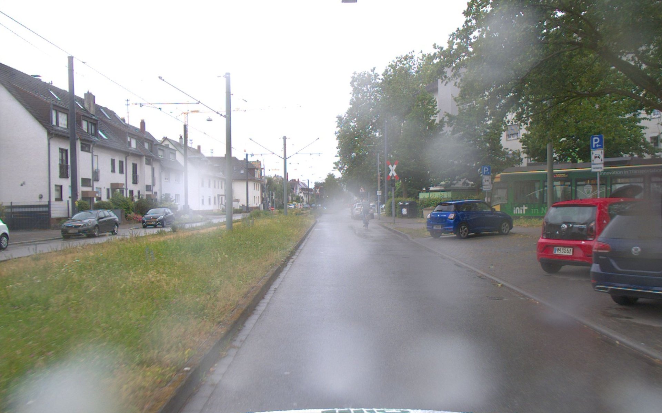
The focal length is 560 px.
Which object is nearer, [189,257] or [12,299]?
[12,299]

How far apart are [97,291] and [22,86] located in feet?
145

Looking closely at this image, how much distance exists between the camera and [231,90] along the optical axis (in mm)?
24848

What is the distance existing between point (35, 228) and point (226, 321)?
122 feet

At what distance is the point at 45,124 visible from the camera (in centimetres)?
4120

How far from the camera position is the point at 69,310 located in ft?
21.4

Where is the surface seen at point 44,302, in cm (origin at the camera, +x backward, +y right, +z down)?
(-699, -366, 119)

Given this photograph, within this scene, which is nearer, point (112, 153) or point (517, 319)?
point (517, 319)

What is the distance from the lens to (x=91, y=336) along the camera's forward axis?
16.6ft

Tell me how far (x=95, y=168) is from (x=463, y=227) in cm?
3815

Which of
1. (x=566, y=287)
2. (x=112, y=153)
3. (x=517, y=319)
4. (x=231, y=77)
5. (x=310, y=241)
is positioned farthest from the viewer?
(x=112, y=153)

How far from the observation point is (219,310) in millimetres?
6763

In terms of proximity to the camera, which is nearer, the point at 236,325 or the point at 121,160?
the point at 236,325

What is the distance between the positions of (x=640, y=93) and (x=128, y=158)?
47.7 meters

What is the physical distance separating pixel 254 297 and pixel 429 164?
39.6m

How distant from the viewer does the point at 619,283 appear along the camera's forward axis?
7350 millimetres

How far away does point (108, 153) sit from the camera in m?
52.0

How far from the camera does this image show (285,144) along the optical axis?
49100mm

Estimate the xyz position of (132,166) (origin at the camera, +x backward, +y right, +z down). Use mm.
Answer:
(-58285, -21392, -3707)

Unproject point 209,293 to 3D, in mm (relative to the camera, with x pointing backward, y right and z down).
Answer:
(-7763, -1770, 1199)

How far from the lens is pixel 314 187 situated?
77173mm

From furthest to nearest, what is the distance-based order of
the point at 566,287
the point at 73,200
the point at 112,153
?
1. the point at 112,153
2. the point at 73,200
3. the point at 566,287

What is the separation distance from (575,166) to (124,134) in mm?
45168
